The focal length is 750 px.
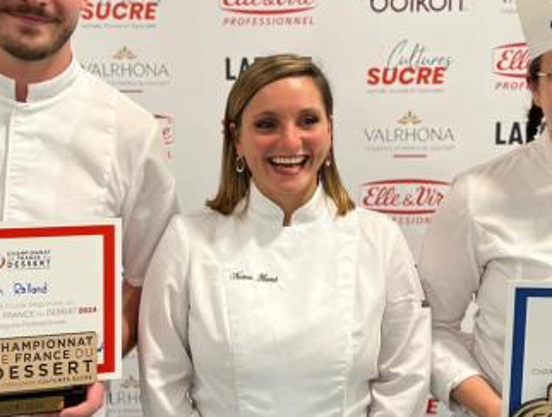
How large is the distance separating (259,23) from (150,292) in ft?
3.71

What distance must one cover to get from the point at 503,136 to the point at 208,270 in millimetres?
1321

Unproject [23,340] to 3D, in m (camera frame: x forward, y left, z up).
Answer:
(1.40, 0.47, -0.24)

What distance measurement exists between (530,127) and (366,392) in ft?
2.29

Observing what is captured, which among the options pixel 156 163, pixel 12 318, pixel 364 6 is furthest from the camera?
pixel 364 6

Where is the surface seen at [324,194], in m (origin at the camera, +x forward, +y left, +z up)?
(1.68, -0.11, 0.03)

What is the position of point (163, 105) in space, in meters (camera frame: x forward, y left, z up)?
(2.45, 0.37, 0.34)

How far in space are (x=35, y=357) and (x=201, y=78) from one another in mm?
1265

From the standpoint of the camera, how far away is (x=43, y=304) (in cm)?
140

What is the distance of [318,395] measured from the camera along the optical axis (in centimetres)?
157

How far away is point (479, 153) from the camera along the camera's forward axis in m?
2.51

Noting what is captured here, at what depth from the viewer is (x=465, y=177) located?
1.68 m

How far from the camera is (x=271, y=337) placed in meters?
1.54

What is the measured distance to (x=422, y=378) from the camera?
1648 mm

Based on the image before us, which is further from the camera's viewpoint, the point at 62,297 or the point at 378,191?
the point at 378,191

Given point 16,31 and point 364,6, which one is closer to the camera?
point 16,31

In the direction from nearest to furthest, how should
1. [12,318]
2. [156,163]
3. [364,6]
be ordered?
[12,318] → [156,163] → [364,6]

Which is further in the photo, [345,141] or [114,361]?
[345,141]

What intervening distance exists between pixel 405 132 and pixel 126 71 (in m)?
0.94

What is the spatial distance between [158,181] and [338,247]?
420mm

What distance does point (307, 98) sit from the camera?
61.3 inches

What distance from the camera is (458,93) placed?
2463 mm

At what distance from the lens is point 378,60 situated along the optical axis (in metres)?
2.44
